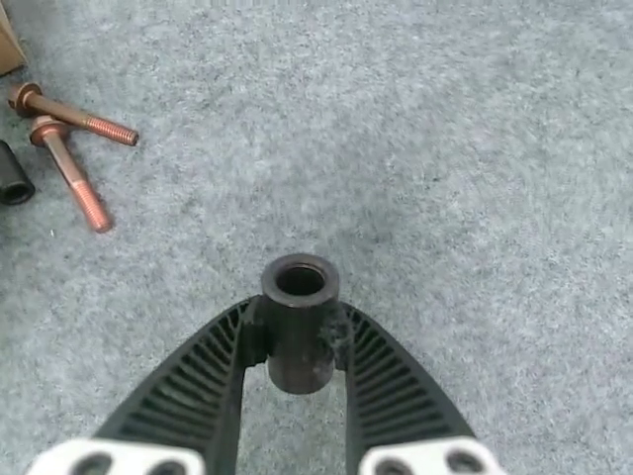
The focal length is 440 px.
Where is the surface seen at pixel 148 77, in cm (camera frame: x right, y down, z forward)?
(-11.2, -10.2, 28.4)

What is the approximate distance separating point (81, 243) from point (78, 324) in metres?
0.044

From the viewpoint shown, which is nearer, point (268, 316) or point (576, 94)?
point (268, 316)

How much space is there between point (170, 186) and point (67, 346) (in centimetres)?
9.9

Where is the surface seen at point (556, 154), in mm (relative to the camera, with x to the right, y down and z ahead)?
(147, -53, 286)

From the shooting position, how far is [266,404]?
22.1 cm

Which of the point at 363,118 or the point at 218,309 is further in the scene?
the point at 363,118

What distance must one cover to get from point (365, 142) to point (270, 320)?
18.6 centimetres

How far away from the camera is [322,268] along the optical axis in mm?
122

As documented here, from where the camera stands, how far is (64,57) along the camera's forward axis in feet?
0.936

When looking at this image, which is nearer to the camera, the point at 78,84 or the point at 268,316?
the point at 268,316

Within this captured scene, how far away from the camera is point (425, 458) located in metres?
0.075

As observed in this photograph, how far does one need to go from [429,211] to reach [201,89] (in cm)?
16.2

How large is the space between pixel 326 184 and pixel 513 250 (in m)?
0.116

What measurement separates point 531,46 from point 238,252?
0.252 metres

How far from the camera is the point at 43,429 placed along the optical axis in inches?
8.23

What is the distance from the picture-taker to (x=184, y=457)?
0.074 m

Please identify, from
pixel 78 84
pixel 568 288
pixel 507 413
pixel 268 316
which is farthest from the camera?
pixel 78 84

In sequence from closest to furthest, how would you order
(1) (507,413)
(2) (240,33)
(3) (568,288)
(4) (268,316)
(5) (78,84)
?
(4) (268,316)
(1) (507,413)
(3) (568,288)
(5) (78,84)
(2) (240,33)

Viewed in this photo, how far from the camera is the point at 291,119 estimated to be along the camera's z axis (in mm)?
281

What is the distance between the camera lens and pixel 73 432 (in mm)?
210

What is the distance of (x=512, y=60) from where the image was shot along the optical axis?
12.26 inches

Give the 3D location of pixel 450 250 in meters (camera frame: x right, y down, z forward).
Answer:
(0.072, 0.008, 0.258)
